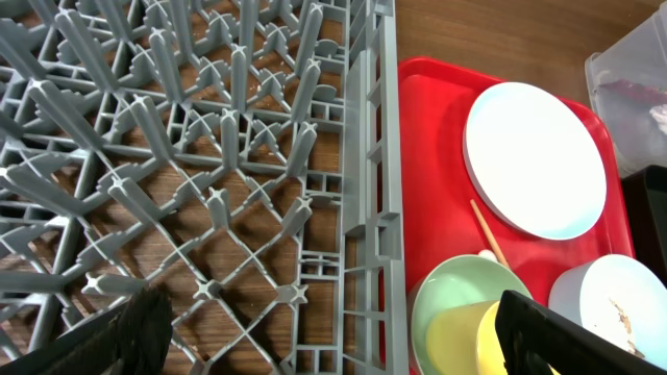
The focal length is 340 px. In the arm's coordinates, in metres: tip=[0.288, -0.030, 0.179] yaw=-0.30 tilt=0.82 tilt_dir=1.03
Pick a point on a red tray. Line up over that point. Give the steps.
Red tray: at (441, 88)
Going straight down, the gripper lands at: (274, 306)
Gap right in the picture ≈ 0.173 m
Gap up in the picture ≈ 0.238 m
Picture right, in the arm's axes = (cos(yaw), sin(yaw)) = (cos(-0.30), sin(-0.30)) = (0.955, -0.296)
Picture up, in the arm's axes = (-sin(yaw), cos(yaw)) = (0.296, 0.955)
Move = gap right × picture right + gap up × picture up = 0.173 × (0.955, -0.296) + 0.238 × (0.296, 0.955) = (0.236, 0.176) m
New position = tip + move = (0.288, -0.030) + (0.236, 0.176) = (0.524, 0.146) m
Length of the move = √(0.236² + 0.176²) = 0.294 m
Lined up already (within 0.02 m)? 0.294 ≥ 0.02, so no
